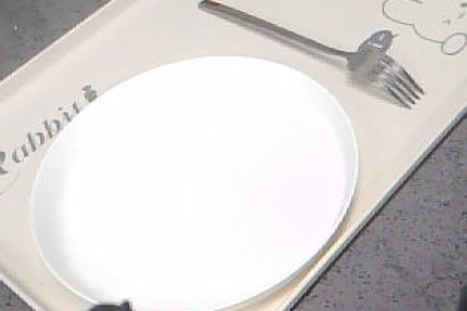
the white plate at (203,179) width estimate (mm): 181
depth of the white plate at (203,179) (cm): 42.0
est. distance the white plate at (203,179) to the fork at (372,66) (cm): 13.1
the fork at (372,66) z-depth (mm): 459
